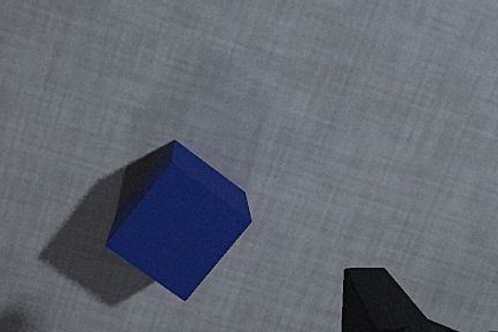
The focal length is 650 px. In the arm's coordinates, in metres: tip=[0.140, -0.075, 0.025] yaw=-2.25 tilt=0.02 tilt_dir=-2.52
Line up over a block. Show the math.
Block: pixel (179, 221)
Spot straight below the gripper: (135, 210)
Gap right in the image ~ 0.014 m
Gap up in the image ~ -0.004 m
Image right, in the arm's axes = (cos(yaw), sin(yaw)) = (cos(-2.25), sin(-2.25)) = (-0.628, -0.778)
Image up, in the arm's axes = (-sin(yaw), cos(yaw)) = (0.778, -0.628)
Move = gap right * image right + gap up * image up = 0.014 * (-0.628, -0.778) + (-0.004) * (0.778, -0.628) = (-0.012, -0.008) m
New position = tip + move = (0.140, -0.075) + (-0.012, -0.008) = (0.128, -0.083) m
Distance to move = sqrt((-0.012)**2 + (-0.008)**2) = 0.014 m
Lined up before moving (within 0.02 m)? 0.014 < 0.02, so yes
